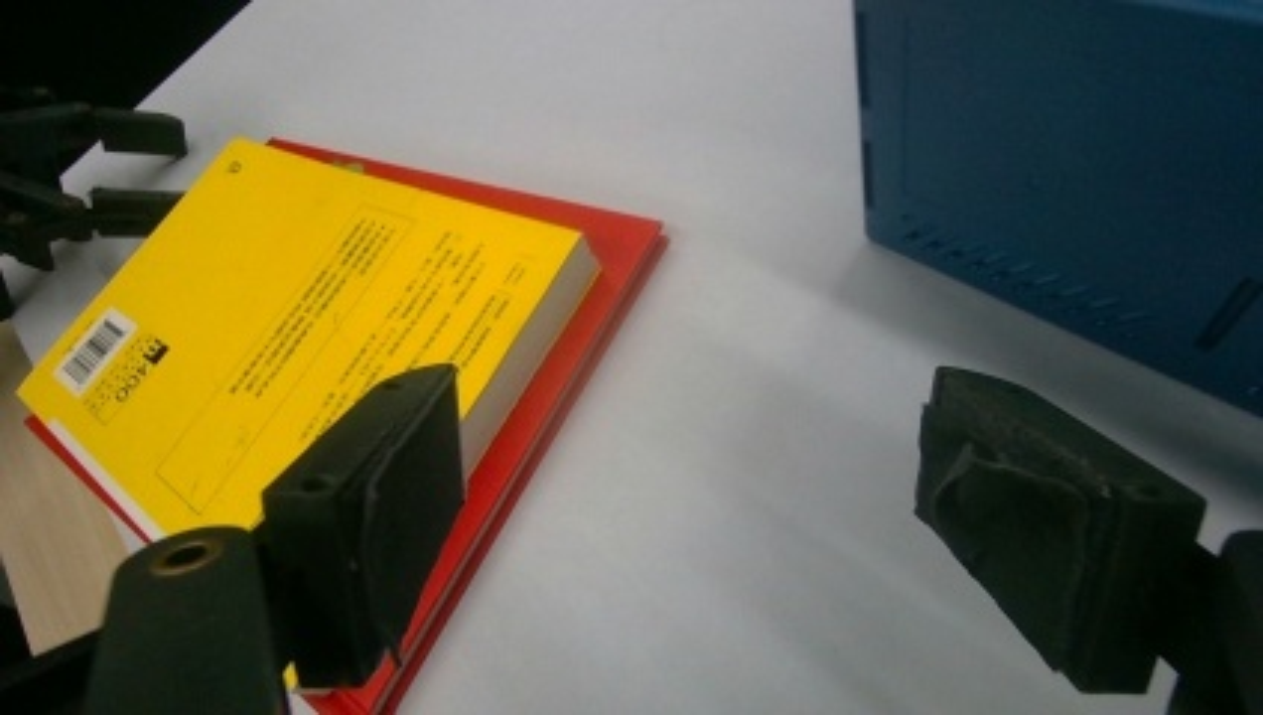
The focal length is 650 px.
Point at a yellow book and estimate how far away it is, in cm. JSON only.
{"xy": [317, 278], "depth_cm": 23.5}
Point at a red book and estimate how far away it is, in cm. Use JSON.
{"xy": [624, 236], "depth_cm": 21.7}
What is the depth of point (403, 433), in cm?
7.7
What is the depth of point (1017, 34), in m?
0.11
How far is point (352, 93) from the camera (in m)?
0.35
